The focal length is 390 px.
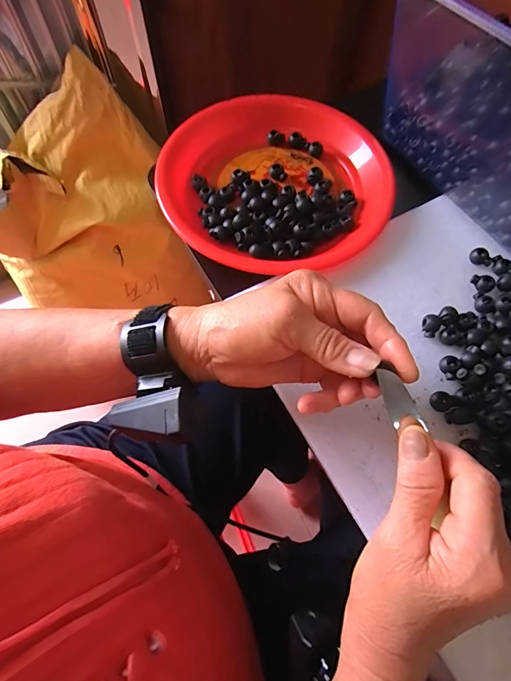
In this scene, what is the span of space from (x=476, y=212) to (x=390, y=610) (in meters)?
0.348

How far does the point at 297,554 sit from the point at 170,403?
34.1 cm

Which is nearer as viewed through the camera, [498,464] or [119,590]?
[119,590]

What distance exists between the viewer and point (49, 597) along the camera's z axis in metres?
0.179

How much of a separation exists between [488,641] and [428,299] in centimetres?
24.8

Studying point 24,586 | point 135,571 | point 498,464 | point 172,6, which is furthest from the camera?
point 172,6

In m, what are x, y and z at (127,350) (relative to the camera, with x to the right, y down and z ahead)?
(-0.088, 0.007, 0.265)

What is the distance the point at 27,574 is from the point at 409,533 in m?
0.186

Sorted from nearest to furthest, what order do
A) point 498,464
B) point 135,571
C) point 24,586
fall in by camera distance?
1. point 24,586
2. point 135,571
3. point 498,464

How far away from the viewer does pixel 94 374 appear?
284mm

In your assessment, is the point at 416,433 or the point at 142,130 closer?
the point at 416,433

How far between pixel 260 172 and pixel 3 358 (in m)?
0.299

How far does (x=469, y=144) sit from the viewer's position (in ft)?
1.137

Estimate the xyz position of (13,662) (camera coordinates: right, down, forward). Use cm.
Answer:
(-9.6, 12.8, 15.3)

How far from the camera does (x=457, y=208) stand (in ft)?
1.269

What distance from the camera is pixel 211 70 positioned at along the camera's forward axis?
0.790 meters

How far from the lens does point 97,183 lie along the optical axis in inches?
30.01

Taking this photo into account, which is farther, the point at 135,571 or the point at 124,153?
the point at 124,153

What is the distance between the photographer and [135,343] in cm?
26.2

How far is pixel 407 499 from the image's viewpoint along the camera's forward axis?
8.28 inches

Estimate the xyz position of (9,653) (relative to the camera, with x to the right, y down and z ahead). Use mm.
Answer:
(-97, 124, 153)

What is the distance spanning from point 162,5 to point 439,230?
66.9 centimetres

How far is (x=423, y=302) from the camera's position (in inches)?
13.48
